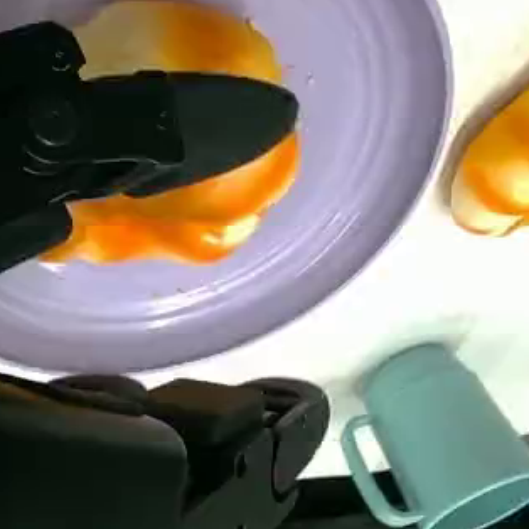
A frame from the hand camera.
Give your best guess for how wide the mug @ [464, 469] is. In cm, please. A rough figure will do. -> The mug @ [464, 469]: about 9 centimetres.
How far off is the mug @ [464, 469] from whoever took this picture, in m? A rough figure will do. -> Looks like 0.35 metres.
